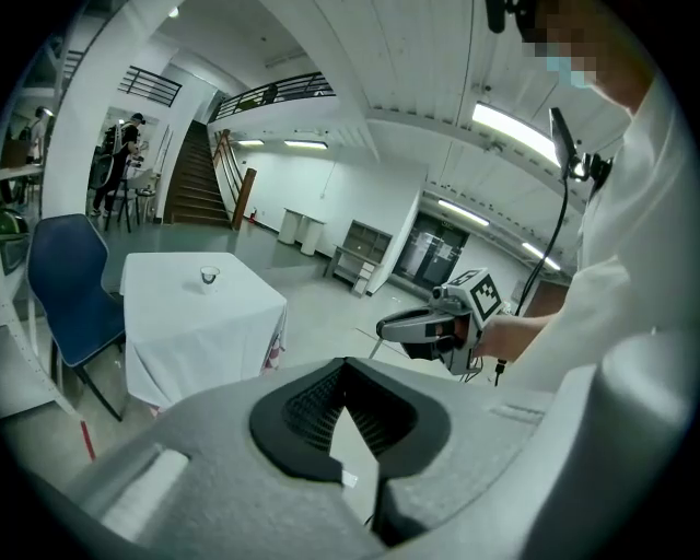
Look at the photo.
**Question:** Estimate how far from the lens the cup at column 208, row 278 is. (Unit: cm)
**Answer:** 52 cm

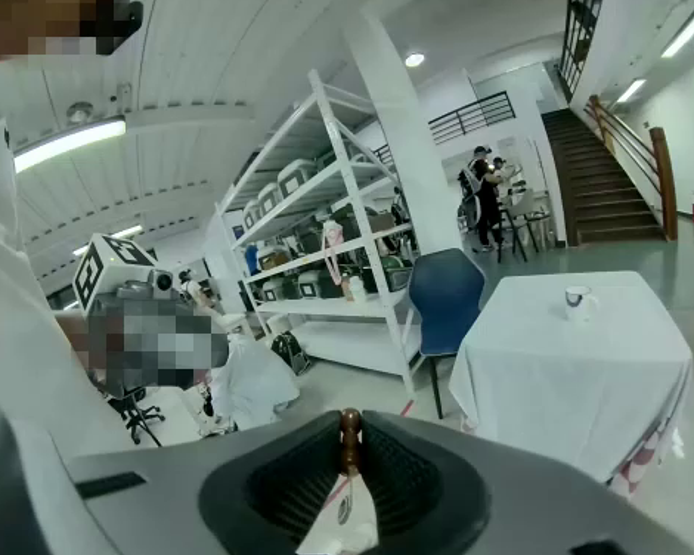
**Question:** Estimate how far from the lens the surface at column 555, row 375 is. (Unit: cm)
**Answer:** 45 cm

